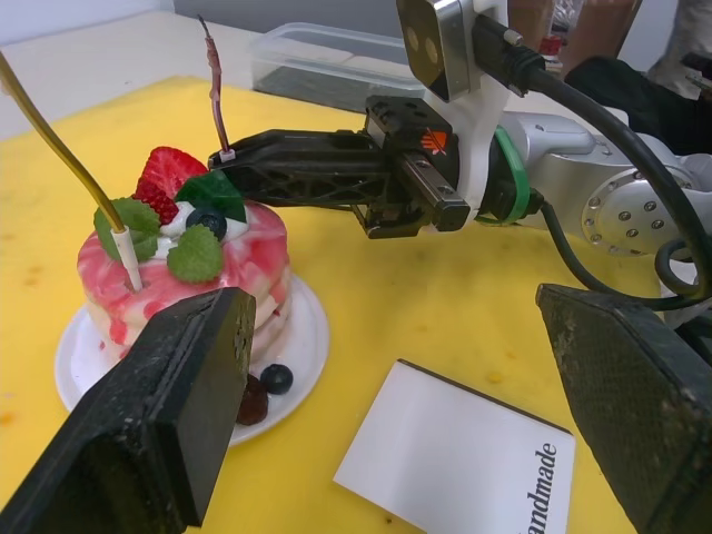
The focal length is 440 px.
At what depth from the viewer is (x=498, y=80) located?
0.153 meters

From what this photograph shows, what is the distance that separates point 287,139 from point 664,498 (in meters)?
0.174

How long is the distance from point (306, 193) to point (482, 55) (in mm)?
86

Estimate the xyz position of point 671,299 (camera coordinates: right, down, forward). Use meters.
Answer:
(0.143, 0.014, 0.199)

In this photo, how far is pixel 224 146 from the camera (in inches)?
7.41

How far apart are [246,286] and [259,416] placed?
0.052 meters

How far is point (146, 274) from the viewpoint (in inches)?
6.02

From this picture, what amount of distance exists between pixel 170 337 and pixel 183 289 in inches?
3.39

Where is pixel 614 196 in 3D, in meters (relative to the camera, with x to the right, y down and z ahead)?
(0.127, -0.036, 0.216)

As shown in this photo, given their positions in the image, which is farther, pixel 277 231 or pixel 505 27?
pixel 277 231

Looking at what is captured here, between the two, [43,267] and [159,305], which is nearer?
[159,305]

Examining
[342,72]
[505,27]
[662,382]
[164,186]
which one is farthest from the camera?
[342,72]

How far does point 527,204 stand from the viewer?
21.1 centimetres

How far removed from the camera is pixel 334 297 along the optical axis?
25.0cm

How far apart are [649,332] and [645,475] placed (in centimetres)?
2.2

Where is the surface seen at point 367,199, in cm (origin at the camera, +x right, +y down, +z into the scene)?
(0.4, -3.1, 19.7)

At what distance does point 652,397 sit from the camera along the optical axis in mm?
64

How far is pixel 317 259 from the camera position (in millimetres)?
273

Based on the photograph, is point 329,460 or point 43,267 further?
point 43,267

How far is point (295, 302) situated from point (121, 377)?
159mm

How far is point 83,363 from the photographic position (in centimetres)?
19.7

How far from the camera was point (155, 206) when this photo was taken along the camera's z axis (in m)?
0.161

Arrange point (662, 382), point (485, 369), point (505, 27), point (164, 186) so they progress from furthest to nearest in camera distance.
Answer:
point (485, 369) → point (164, 186) → point (505, 27) → point (662, 382)
